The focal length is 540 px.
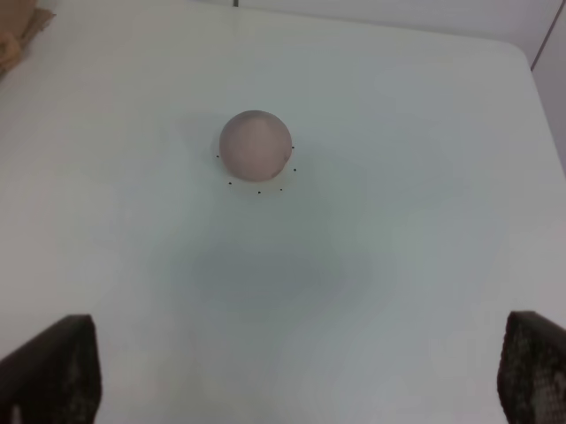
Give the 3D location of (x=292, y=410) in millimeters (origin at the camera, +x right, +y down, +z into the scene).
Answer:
(5, 137, 376)

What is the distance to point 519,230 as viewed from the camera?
499 mm

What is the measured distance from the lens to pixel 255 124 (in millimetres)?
458

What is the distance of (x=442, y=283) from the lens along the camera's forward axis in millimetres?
454

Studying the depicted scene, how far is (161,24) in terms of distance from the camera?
67.8cm

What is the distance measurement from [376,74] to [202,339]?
15.38 inches

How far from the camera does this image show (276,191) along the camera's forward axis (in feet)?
1.669

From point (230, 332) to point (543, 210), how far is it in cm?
32.0

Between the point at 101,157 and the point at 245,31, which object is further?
the point at 245,31

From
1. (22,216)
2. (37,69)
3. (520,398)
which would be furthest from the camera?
(37,69)

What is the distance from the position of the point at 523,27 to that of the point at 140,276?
0.578 meters

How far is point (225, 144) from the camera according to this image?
1.552 ft

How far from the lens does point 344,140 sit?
0.562 metres

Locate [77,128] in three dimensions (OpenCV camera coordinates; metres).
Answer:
(-0.208, -0.085, 0.544)

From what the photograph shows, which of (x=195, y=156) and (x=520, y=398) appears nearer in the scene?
(x=520, y=398)

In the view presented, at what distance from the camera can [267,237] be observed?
1.550 ft

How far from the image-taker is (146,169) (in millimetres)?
515

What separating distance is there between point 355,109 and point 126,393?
377 millimetres

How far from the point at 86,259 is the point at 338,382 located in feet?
0.737

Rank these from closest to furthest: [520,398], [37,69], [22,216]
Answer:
[520,398] < [22,216] < [37,69]

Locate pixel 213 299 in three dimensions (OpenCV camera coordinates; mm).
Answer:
(-57, 69, 428)

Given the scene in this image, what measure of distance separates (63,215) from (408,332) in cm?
30.7

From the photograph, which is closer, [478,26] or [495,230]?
[495,230]
